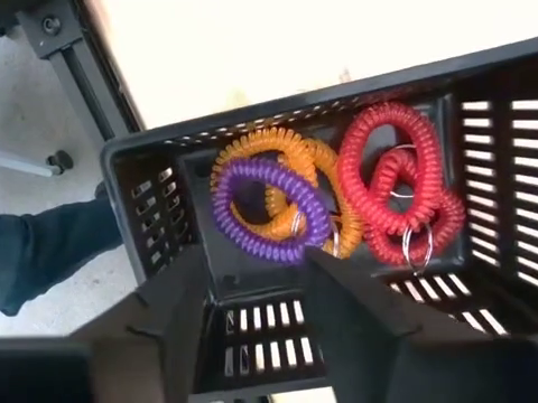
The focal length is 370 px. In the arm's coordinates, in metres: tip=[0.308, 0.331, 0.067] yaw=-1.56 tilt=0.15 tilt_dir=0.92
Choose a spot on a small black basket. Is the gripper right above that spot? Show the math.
Small black basket: pixel (499, 94)
Going straight down, the gripper lands at: (261, 196)
Offset right in the picture ≈ 0.088 m
Offset up in the picture ≈ 0.049 m
Picture right, in the arm's axes = (cos(yaw), sin(yaw)) = (cos(-1.56), sin(-1.56)) = (0.011, -1.000)
Picture up, in the arm's axes = (-sin(yaw), cos(yaw)) = (1.000, 0.011)
Move = offset right · picture right + offset up · picture up = 0.088 · (0.011, -1.000) + 0.049 · (1.000, 0.011) = (0.050, -0.087) m
Target = tip + move = (0.308, 0.331) + (0.050, -0.087) = (0.358, 0.244) m
Length of the move = √(0.050² + (-0.087)²) = 0.100 m
Lined up (within 0.02 m)? 0.100 ≥ 0.02, so no
